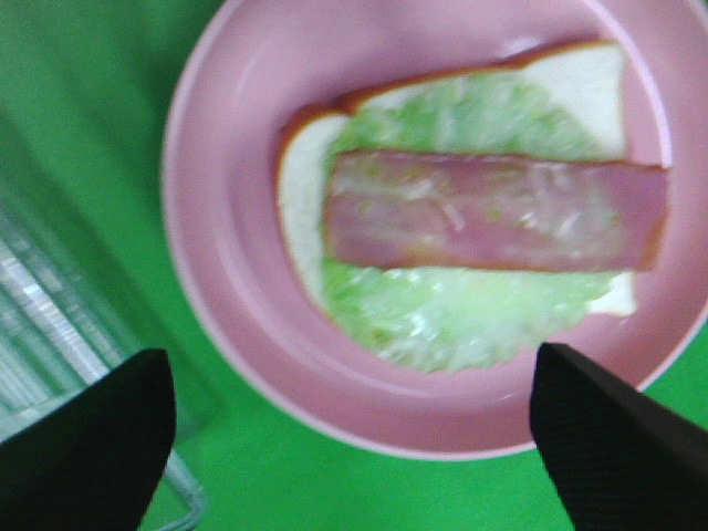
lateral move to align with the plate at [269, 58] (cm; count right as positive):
-2.6
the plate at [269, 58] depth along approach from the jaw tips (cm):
9.3
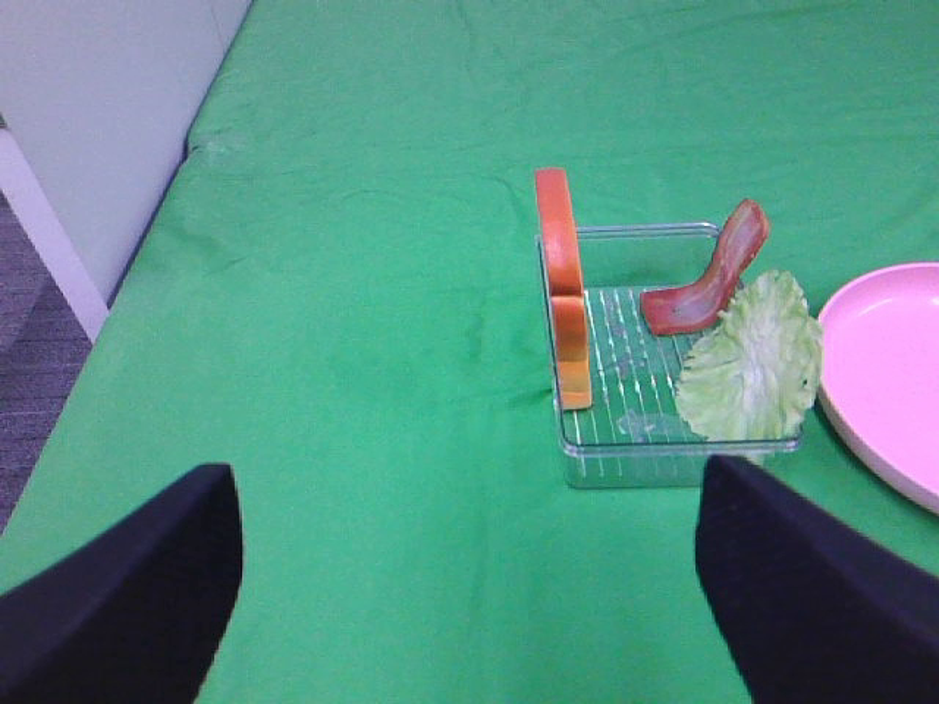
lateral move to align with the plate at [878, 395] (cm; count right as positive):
+26.8
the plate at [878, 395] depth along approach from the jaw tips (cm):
31.6
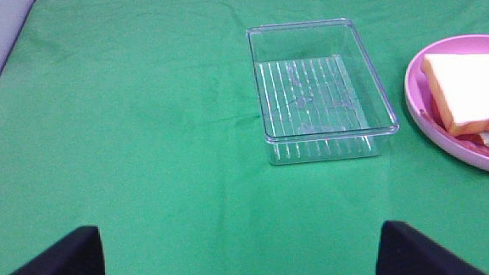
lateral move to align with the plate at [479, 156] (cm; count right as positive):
+23.7
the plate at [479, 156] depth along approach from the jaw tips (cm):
27.3
